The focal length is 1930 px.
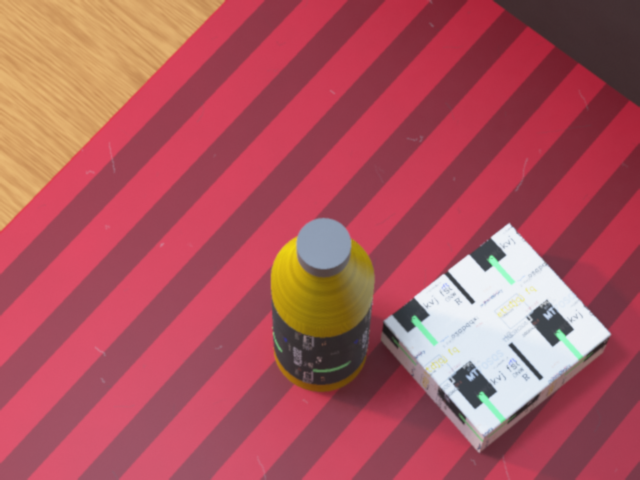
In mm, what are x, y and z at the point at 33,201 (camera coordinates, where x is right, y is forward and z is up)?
(-187, 1260, 25)

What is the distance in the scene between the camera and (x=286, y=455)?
1199 mm

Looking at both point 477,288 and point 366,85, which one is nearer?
point 477,288

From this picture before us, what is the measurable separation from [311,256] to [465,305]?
0.568 ft

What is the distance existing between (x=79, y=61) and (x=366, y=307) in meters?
1.170

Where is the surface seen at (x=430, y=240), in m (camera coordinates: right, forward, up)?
(0.072, 1.253, 0.000)

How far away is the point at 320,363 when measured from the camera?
1.160 m

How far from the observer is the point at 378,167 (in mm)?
1271

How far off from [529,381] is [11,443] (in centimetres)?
32.3

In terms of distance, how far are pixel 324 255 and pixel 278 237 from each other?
0.199 m

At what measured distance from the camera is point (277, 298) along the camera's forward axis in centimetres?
110.2

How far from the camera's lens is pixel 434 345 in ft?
3.892

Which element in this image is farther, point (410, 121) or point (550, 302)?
point (410, 121)

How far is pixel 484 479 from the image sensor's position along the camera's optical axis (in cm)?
119.4

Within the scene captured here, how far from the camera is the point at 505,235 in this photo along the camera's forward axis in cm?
121.4

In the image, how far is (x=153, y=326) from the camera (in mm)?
1229

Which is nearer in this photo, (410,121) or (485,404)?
(485,404)
